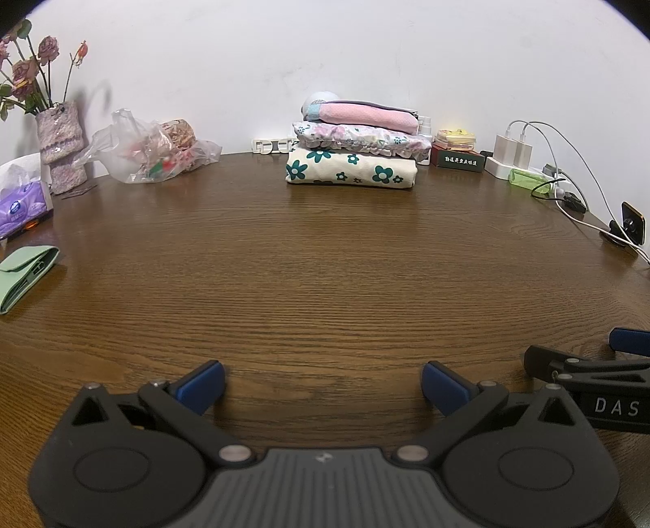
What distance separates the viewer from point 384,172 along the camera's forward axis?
1.207 feet

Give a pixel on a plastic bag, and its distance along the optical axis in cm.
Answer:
[150,150], 43.3 cm

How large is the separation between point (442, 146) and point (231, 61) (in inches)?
19.31

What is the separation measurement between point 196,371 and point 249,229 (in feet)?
0.647

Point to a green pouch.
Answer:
(25, 276)

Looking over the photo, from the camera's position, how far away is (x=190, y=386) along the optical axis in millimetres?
103

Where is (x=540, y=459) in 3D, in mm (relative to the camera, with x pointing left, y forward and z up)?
(-48, 46, -38)

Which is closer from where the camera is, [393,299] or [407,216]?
[393,299]

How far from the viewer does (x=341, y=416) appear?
0.451ft

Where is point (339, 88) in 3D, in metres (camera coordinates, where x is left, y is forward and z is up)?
(-0.029, 0.528, 0.424)

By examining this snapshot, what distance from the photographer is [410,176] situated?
1.206 ft

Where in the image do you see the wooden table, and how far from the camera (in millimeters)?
(325, 265), 242 millimeters

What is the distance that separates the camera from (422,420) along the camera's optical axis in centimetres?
13.5

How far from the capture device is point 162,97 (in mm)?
519

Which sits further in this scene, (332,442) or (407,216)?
(407,216)

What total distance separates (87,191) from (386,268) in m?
0.656

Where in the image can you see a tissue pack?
[22,202]

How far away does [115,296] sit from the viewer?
0.204 m

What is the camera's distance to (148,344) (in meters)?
0.168

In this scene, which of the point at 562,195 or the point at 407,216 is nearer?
the point at 407,216

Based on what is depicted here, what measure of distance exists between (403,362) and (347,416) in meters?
0.048
